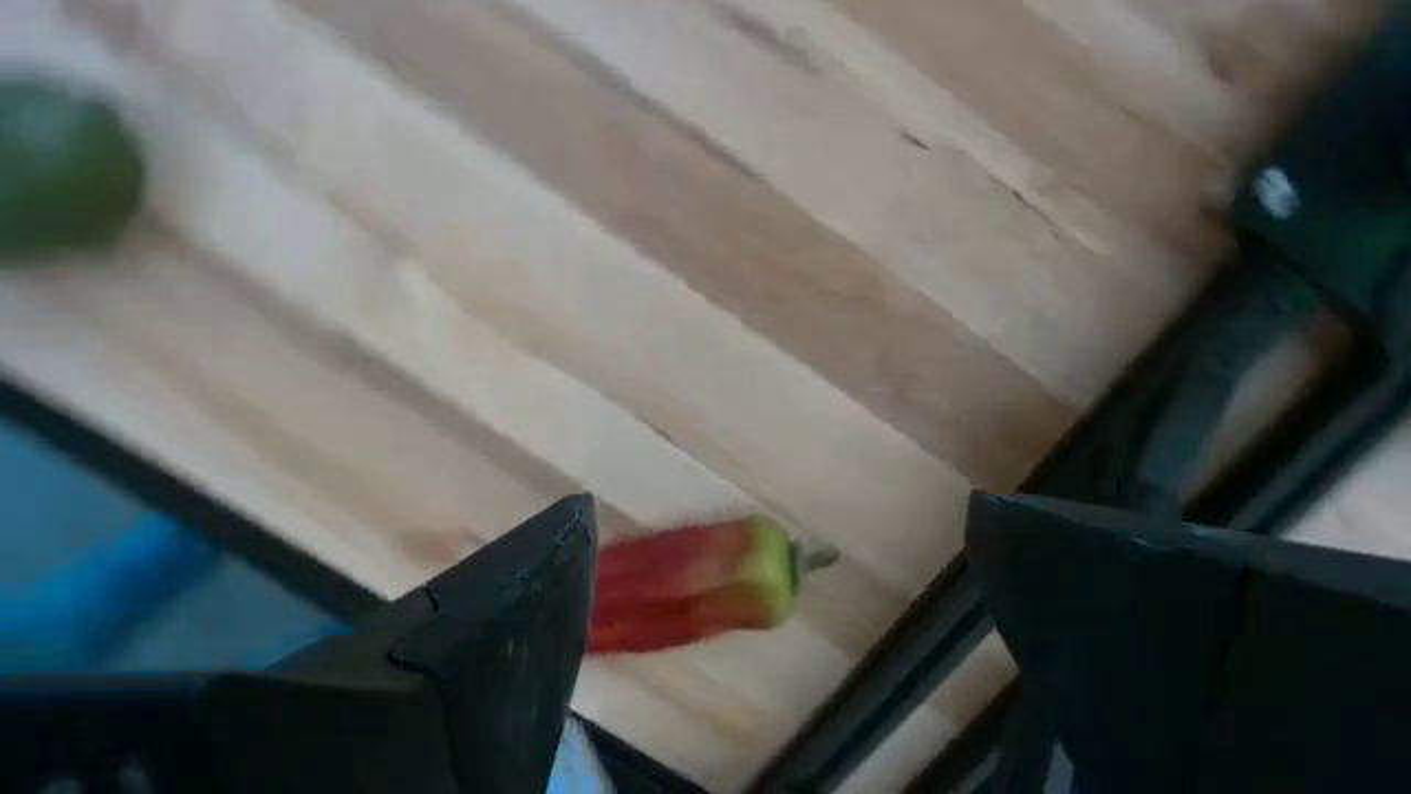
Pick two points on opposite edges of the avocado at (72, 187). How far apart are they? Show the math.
True size ≈ 5.3 cm
Edge pixels: (72, 87), (72, 248)
Size in pixels = 248 − 87 = 161 px
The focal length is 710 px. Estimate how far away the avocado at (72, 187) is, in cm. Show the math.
Distance from the camera = focal length × true size / size in pixels = 710 × 5.3 / 161 = 23.4 cm
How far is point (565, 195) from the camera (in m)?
0.25
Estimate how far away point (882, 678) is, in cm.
28.5
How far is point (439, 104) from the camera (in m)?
0.24
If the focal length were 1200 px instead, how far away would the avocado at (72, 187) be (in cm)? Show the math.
Distance from the camera = focal length × true size / size in pixels = 1200 × 5.3 / 161 = 39.5 cm
